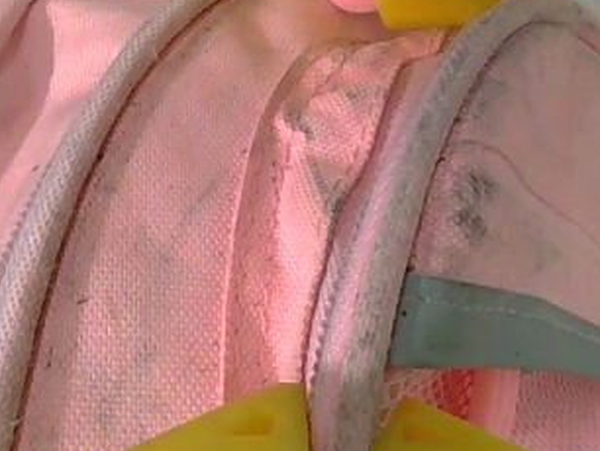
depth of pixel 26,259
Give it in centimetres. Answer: 10.3 cm.
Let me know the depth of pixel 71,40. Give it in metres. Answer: 0.155 m.
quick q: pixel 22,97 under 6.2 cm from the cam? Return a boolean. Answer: False
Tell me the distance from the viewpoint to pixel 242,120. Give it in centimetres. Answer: 12.1 cm.
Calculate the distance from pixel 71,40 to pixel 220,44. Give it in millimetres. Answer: 44 mm.
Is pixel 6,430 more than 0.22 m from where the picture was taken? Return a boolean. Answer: False
